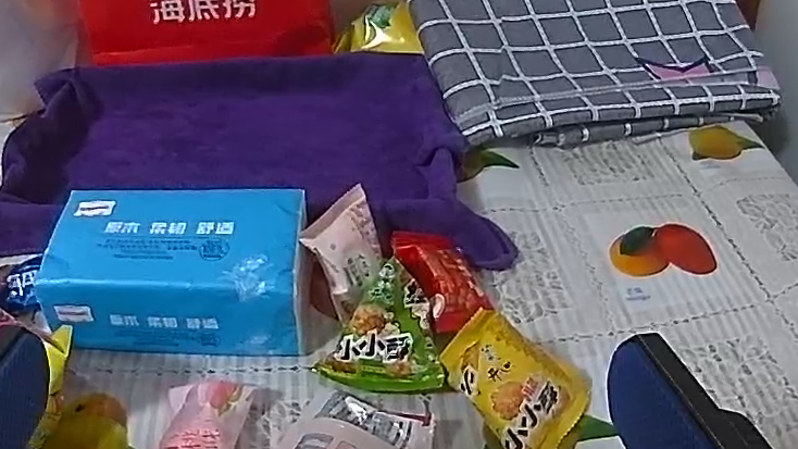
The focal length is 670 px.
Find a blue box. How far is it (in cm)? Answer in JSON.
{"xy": [141, 269], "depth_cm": 35.7}
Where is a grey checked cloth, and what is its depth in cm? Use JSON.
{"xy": [600, 34], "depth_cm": 59.1}
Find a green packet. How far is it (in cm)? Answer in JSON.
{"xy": [383, 352], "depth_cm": 34.5}
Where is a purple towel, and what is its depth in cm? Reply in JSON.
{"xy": [316, 126], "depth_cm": 55.9}
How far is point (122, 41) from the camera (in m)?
0.596
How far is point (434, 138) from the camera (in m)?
0.483
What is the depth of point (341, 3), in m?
0.693
